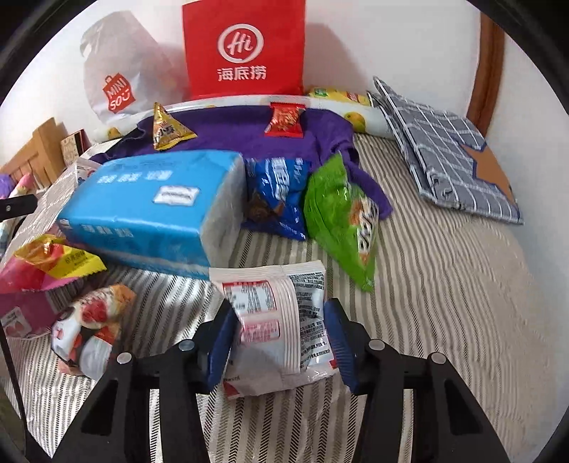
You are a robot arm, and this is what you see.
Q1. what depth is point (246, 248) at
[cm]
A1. Estimated at 16.5 centimeters.

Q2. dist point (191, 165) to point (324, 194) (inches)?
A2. roughly 3.6 inches

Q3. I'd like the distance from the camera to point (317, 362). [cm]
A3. The camera is 10.7 centimeters from point (317, 362).

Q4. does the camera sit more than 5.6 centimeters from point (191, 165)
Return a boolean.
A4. True

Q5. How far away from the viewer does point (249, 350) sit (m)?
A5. The camera is 0.099 meters from point (249, 350).

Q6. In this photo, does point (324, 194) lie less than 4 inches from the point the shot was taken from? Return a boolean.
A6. False

